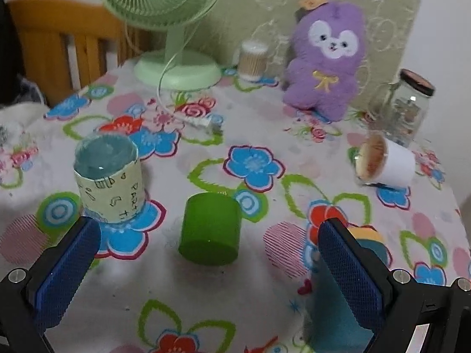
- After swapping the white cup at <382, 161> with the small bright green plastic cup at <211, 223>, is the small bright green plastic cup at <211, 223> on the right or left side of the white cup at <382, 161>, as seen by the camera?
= right
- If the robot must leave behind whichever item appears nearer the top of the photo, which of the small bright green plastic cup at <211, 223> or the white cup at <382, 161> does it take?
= the small bright green plastic cup
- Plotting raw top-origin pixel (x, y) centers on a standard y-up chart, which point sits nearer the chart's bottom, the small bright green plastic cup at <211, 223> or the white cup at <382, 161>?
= the white cup
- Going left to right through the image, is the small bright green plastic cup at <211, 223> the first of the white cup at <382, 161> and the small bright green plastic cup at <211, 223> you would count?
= yes
